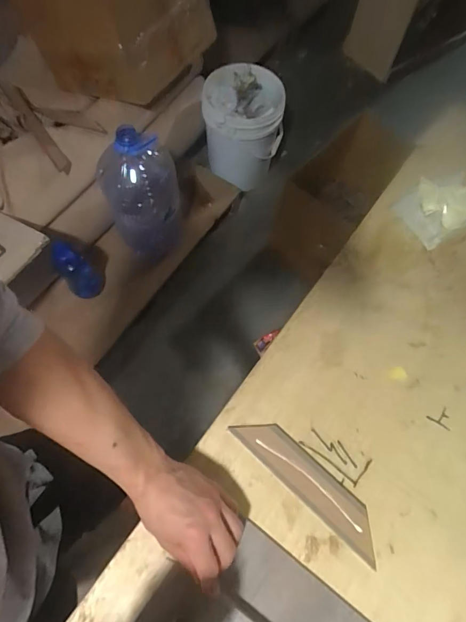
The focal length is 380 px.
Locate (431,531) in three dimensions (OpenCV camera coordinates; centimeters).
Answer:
(24.1, 26.7, 46.4)

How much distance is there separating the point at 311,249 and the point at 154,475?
1.215 meters

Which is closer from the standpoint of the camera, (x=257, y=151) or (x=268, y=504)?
(x=268, y=504)

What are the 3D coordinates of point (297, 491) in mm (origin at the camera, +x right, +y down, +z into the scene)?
(80, 222, 471)

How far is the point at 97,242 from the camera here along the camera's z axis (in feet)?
4.248

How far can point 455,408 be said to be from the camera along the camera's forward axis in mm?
527

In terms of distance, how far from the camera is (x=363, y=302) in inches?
22.92

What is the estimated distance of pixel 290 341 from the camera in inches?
21.53

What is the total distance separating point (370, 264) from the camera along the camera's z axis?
605 mm

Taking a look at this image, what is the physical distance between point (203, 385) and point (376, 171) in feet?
3.325

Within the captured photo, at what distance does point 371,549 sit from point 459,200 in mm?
542

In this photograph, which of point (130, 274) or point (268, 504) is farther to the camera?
point (130, 274)

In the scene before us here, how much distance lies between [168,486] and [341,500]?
218 millimetres

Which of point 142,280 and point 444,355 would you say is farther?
point 142,280

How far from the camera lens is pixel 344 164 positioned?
134.4 cm

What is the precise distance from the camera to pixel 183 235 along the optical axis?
143.3cm

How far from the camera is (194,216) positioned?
1422 millimetres

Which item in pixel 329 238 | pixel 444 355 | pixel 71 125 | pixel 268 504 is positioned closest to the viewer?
pixel 268 504

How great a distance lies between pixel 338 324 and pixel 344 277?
0.263 feet

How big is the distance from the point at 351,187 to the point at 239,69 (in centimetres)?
58.7

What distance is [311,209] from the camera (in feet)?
4.625

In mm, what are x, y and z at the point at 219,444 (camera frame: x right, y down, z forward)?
(-17, 171, 491)

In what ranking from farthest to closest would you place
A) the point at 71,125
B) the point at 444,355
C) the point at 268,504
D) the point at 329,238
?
the point at 329,238 → the point at 71,125 → the point at 444,355 → the point at 268,504
